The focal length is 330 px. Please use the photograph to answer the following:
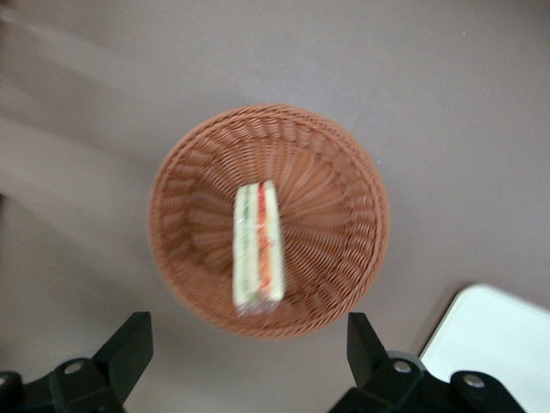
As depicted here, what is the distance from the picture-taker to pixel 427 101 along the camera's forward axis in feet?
1.37

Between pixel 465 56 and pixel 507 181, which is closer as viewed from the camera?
pixel 465 56

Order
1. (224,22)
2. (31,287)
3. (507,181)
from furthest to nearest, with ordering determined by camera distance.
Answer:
1. (31,287)
2. (507,181)
3. (224,22)

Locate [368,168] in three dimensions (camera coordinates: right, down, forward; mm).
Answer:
(104, -49, 383)

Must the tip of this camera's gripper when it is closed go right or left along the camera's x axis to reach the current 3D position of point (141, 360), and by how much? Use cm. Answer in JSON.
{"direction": "left", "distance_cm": 4.4}

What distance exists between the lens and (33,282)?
475 mm

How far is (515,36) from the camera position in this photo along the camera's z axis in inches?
15.76

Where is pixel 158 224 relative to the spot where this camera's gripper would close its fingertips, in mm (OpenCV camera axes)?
(-134, -35, 246)

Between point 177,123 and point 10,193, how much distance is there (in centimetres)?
25.0

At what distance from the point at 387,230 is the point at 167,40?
0.35m

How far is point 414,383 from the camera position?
0.10m

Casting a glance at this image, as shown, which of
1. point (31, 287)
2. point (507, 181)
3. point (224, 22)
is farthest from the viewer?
point (31, 287)

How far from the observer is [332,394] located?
509 mm

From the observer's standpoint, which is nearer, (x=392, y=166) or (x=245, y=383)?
(x=392, y=166)

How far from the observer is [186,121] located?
0.43 meters

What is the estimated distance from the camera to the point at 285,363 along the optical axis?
0.50 metres

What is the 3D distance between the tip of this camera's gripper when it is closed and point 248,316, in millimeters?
297

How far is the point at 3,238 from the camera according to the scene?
1.515 feet

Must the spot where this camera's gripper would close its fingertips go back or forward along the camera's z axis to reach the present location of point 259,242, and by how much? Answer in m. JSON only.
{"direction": "forward", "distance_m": 0.209}

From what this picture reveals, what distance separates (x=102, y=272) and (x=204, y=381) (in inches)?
8.78

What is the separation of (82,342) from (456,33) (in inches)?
25.98

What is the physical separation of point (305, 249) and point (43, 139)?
373 millimetres

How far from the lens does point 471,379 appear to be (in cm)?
9.5

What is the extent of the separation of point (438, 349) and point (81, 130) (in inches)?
23.07

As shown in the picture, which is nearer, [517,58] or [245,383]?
[517,58]

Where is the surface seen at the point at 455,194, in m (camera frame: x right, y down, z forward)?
(0.237, -0.023, 0.442)

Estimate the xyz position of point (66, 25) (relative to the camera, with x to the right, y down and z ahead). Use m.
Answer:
(-0.257, -0.226, 0.404)
